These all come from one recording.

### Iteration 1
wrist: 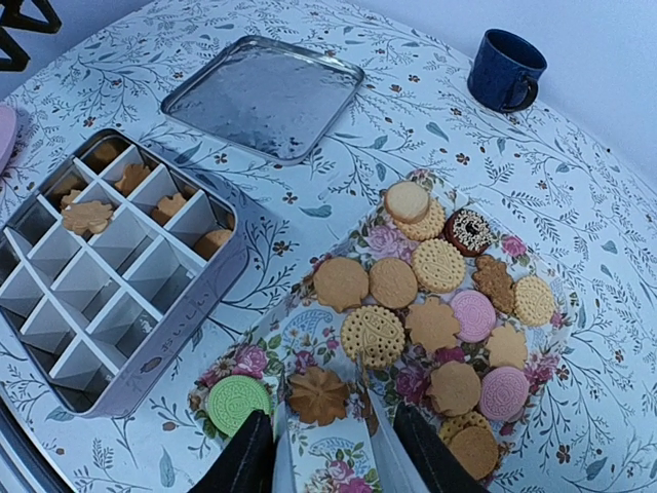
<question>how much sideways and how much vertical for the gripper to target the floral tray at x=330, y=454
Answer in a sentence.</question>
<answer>Shift 1 mm to the left and 135 mm down.</answer>
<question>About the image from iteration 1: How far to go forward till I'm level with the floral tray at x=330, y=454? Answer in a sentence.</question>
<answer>That'd be 69 mm.</answer>

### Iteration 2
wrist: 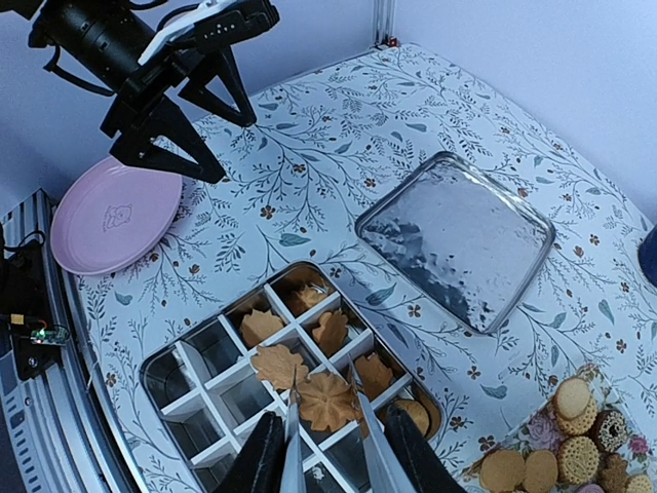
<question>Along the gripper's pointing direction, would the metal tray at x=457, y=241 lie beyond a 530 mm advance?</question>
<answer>nope</answer>
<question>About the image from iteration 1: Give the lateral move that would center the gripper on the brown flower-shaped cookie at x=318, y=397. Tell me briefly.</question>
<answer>Maybe 9 mm to the left.</answer>
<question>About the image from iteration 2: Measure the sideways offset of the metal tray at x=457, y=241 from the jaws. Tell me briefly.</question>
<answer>Should be 138 mm to the right.</answer>
